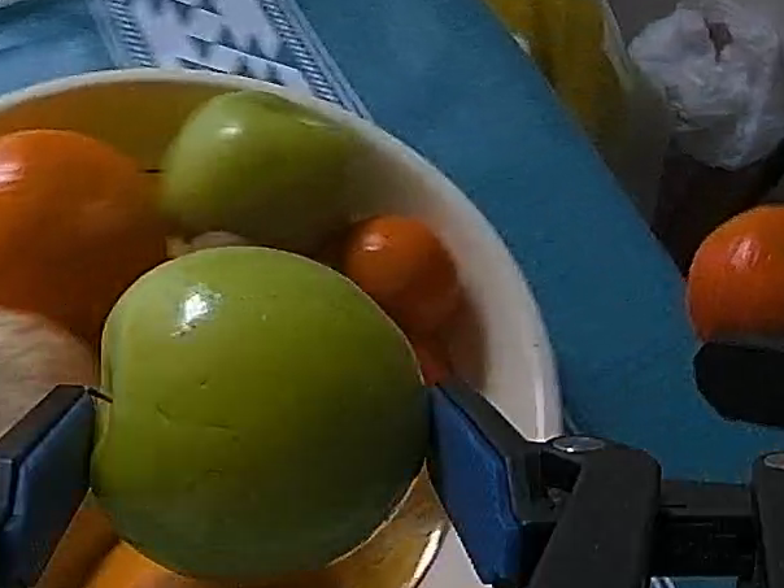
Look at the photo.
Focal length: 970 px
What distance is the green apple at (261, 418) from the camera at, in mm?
Approximately 127 mm

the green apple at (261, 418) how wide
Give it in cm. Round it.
Approximately 5 cm

